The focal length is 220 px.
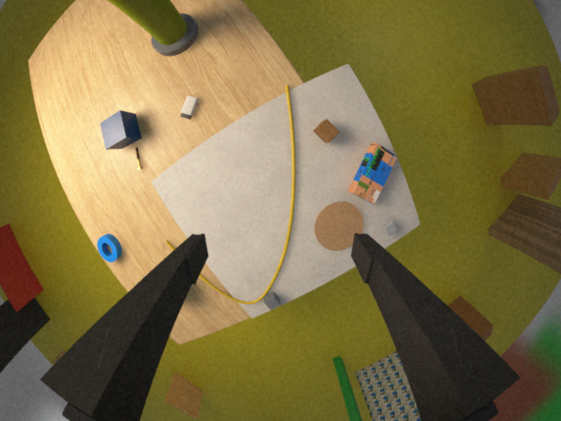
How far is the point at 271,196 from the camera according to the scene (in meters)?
0.378

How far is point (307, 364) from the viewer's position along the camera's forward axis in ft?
4.289

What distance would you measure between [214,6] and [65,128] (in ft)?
1.393

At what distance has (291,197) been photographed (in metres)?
0.379

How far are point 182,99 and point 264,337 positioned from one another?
131.7 centimetres

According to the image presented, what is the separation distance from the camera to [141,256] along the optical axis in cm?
39.8

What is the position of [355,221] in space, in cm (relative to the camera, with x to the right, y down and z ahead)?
(13.9, 2.0, 39.2)

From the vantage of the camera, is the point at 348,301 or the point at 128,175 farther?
the point at 348,301

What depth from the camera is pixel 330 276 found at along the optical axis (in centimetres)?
42.5

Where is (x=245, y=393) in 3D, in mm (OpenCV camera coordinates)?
(-290, 1534, 1400)

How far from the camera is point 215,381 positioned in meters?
1.345

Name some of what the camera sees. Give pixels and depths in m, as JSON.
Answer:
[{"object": "box", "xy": [372, 173], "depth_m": 0.349}, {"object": "plug", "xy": [189, 107], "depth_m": 0.323}, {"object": "block", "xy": [326, 131], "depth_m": 0.322}, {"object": "bolt", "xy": [138, 159], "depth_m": 0.342}, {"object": "coaster", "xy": [338, 225], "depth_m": 0.392}, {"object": "cube", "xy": [272, 300], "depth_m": 0.406}]

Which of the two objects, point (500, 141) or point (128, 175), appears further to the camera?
point (500, 141)

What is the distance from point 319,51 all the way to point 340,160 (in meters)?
0.791

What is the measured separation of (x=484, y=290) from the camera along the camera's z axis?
1274mm

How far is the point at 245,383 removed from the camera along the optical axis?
135.4cm

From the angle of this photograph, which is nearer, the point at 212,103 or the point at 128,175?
the point at 212,103

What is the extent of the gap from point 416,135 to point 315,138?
0.899 meters
